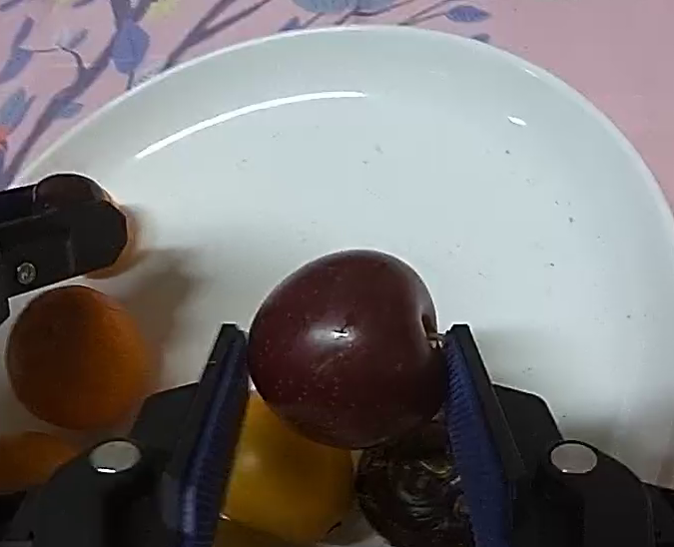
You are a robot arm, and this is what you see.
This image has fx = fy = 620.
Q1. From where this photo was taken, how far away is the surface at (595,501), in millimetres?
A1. ~70 millimetres.

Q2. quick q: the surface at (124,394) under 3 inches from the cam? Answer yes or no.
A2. No.

